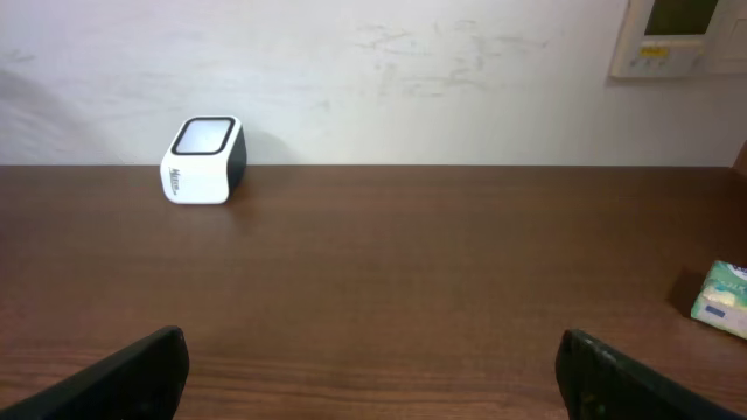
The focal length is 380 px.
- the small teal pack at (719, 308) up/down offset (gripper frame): 13 centimeters down
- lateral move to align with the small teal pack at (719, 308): 29 centimeters to the right
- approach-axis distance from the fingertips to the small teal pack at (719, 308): 18 centimeters
